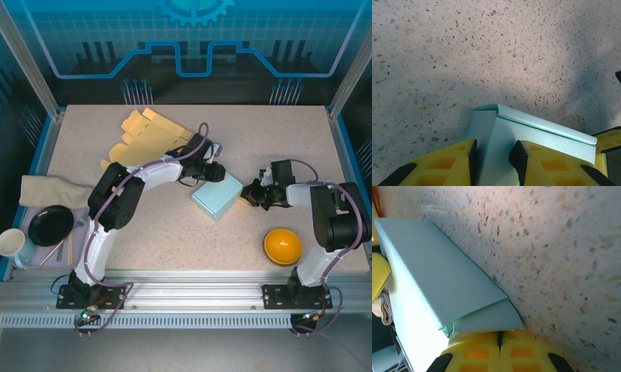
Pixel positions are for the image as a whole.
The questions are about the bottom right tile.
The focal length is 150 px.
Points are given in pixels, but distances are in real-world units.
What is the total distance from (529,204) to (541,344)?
62 mm

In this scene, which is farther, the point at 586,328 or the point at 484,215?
the point at 484,215

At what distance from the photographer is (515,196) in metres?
0.07

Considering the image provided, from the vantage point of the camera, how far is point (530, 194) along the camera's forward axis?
63 millimetres

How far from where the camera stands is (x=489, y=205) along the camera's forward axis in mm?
80

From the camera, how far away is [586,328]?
0.06 meters

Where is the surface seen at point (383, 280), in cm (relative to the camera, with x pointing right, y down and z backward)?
(-8.0, 0.0, -10.6)

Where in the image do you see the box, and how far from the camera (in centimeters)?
(438,275), 8.2 centimeters

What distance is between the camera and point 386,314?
1.552 ft

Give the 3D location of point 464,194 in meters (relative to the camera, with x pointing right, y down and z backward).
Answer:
(-0.020, -0.053, -0.093)

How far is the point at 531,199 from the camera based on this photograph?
6.3 cm

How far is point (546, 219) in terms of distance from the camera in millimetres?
61

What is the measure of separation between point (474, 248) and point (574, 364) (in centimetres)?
8.4

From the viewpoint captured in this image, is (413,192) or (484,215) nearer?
(484,215)

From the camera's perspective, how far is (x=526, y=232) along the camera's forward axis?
2.72 inches

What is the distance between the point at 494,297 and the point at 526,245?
0.03 meters

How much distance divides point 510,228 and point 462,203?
0.04 meters

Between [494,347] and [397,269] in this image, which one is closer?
[494,347]
